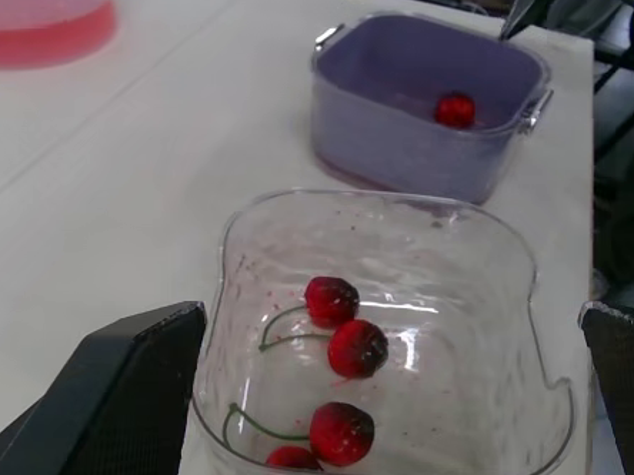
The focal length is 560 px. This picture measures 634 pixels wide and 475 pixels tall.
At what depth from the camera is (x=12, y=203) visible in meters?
0.379

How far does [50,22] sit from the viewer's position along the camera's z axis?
1.634 feet

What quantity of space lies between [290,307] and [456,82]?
262 millimetres

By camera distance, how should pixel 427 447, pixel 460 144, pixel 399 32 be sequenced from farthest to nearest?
pixel 399 32
pixel 460 144
pixel 427 447

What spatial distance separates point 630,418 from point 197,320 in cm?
7.0

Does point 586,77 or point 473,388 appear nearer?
point 473,388

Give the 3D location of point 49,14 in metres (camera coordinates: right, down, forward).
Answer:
(-0.224, -0.187, 0.495)

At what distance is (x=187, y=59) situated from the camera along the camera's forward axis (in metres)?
0.537

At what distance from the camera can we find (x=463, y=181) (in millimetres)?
379

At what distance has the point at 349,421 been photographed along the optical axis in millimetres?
251

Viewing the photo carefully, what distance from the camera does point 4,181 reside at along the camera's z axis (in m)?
0.395

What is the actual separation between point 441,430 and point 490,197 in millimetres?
203

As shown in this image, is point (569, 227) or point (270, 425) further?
point (569, 227)

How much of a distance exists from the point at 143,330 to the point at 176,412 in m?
0.015

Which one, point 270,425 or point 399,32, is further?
point 399,32

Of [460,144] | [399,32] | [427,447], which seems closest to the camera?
[427,447]

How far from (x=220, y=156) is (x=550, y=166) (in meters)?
0.265

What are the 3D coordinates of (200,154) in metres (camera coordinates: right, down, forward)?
(-0.086, -0.062, 0.432)

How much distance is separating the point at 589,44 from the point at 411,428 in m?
0.541

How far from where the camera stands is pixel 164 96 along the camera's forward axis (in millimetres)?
490

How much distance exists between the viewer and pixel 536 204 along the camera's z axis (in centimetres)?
42.2

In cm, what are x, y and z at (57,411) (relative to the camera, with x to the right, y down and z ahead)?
(-2.9, 2.0, 6.3)

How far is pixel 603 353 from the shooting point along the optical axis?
3.57 inches
